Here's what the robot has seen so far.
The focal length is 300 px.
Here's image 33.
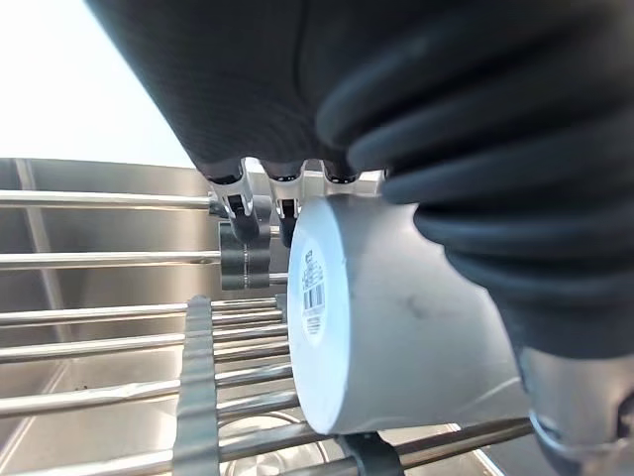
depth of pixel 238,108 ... 0.068 m.
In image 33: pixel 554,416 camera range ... 0.057 m.
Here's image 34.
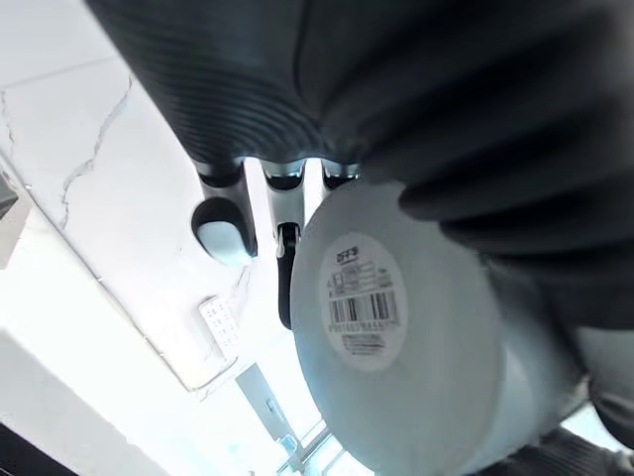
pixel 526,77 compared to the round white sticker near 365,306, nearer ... Pixel 526,77.
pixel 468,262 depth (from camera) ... 0.062 m.
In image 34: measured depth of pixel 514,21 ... 0.038 m.
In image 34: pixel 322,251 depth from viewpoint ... 0.106 m.
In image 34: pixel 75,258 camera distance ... 0.534 m.
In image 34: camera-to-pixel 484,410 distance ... 0.066 m.
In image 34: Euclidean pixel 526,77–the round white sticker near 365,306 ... 0.069 m.
